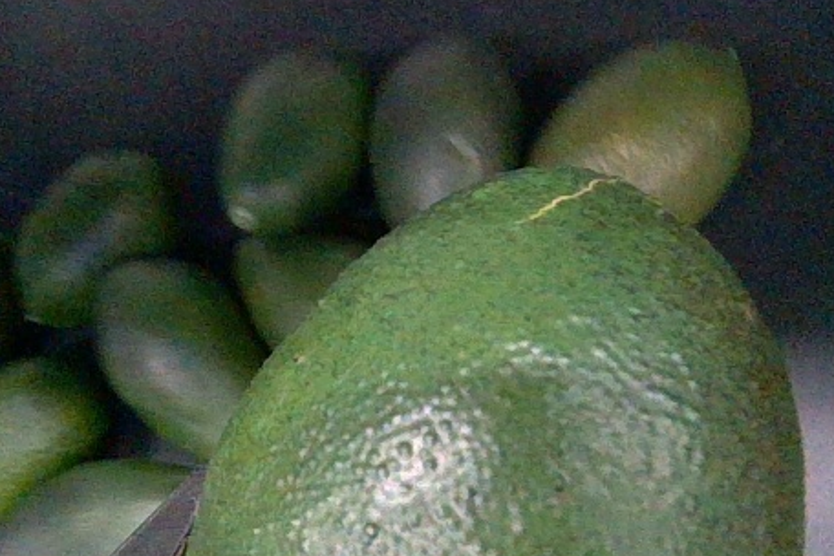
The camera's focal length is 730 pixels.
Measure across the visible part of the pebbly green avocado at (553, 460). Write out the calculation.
Real size ≈ 5.5 cm
Endpoints: (213, 460), (801, 460)
Apparent size = 801 - 213 = 588 px
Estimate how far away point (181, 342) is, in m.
0.279
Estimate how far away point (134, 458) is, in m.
0.289
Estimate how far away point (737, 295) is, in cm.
6.9
